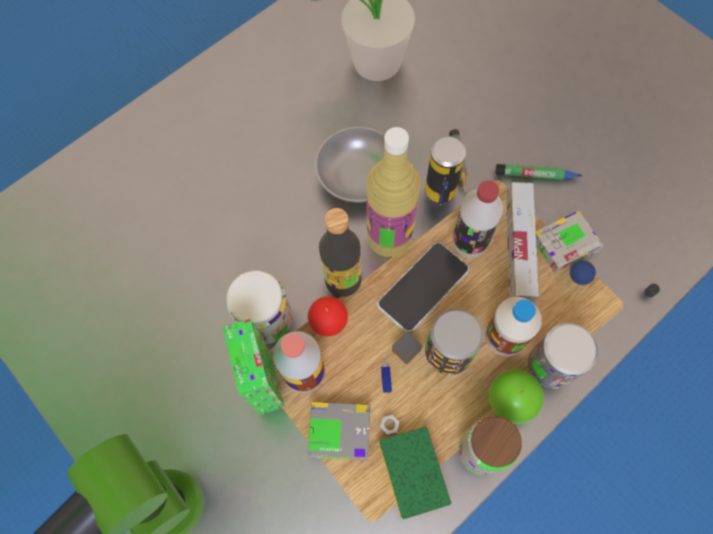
1. Give me the range from the camera to the bottle at x=478, y=220.
The depth is 956 millimeters.
2. Need depth of the bowl at x=349, y=162 from the camera.
The bowl at x=349, y=162 sits about 1143 millimeters away.
3. Is the distance from the camera to the spot at pixel x=240, y=60 greater than the distance to the sponge at x=414, y=473?
Yes.
4. I need the actual distance from the sponge at x=414, y=473 to the plug at x=386, y=378, not the on-screen one.
roughly 147 millimeters
5. Between the bottle at x=478, y=220 and the bowl at x=349, y=162, what's the distance?
I'd say 290 millimeters.
